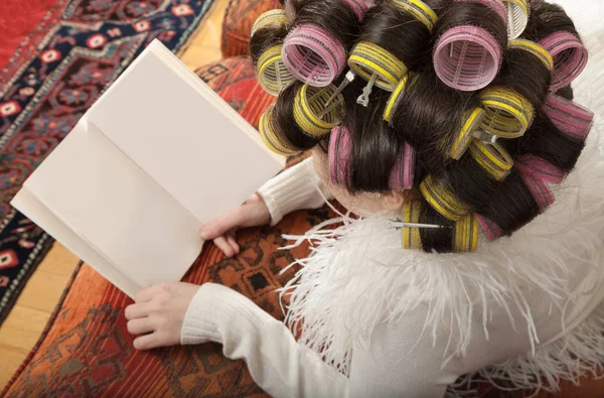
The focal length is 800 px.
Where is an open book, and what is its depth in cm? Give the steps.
Location: (147, 173)
Edge pixels: (64, 244), (225, 103)
Span in pixels = sqrt((225 - 64)^2 + (244 - 103)^2) = 214 px
True span ≈ 24.1 cm
Distance = focal length * true span / span in pixels = 800 * 24.1 / 214 = 90.1 cm
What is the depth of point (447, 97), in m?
0.620
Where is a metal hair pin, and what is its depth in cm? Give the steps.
Location: (409, 225)
Edge pixels: (386, 224), (450, 227)
Span in pixels = sqrt((450 - 386)^2 + (227 - 224)^2) = 64 px
True span ≈ 5.6 cm
Distance = focal length * true span / span in pixels = 800 * 5.6 / 64 = 70.0 cm
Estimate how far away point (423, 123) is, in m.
0.621
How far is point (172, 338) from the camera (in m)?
0.875
